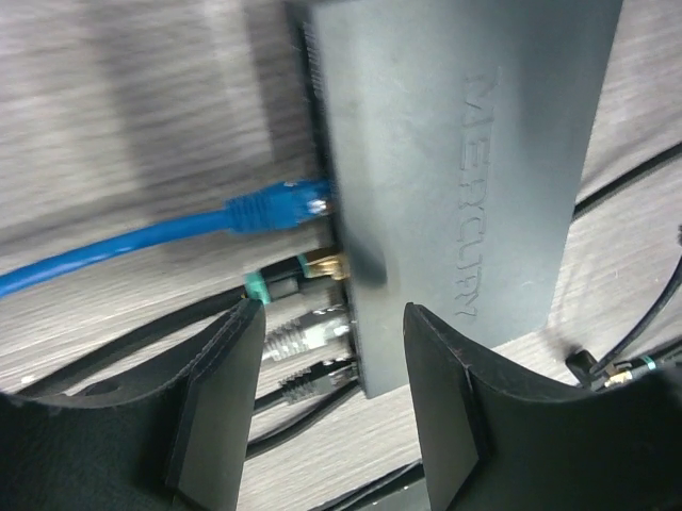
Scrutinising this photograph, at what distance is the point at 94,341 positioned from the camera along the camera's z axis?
0.516ft

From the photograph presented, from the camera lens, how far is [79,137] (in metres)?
0.12

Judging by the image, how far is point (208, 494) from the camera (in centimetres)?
8.6

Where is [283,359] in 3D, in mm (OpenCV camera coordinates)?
(-28, 49, 203)

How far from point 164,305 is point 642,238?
279 mm

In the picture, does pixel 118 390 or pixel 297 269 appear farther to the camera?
pixel 297 269

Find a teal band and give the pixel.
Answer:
[257,286]

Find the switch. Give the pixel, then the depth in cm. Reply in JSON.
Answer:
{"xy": [458, 160], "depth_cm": 13.6}

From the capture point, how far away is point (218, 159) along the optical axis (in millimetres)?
136

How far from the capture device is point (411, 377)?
13.3 centimetres

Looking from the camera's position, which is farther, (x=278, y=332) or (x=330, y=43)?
(x=278, y=332)

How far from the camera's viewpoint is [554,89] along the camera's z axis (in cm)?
13.5

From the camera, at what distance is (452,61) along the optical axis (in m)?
0.12

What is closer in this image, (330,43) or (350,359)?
(330,43)

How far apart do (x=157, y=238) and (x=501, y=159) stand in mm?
116

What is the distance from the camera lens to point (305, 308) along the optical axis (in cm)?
17.3

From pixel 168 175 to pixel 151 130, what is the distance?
15 mm

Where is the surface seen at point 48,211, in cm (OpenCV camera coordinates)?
(-8.9, -1.4, 12.6)

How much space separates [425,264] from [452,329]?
47 millimetres
